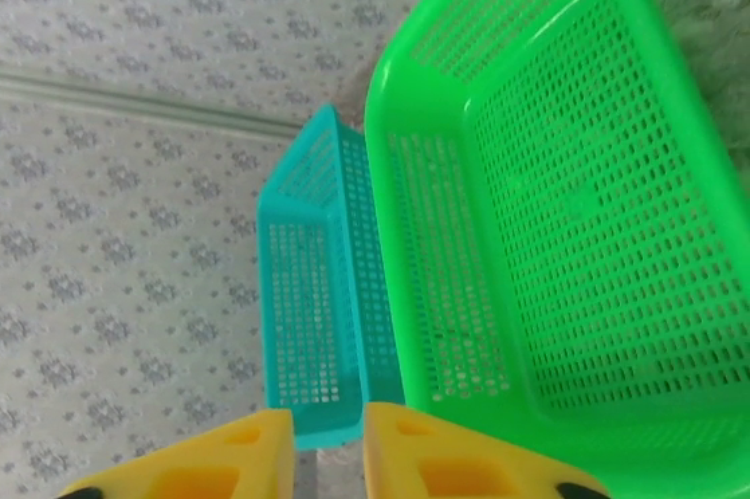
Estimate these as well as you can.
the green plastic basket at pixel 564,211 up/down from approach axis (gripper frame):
Down: 0.084 m
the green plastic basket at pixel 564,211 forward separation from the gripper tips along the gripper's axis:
0.297 m
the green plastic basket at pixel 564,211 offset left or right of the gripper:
Right: 0.185 m
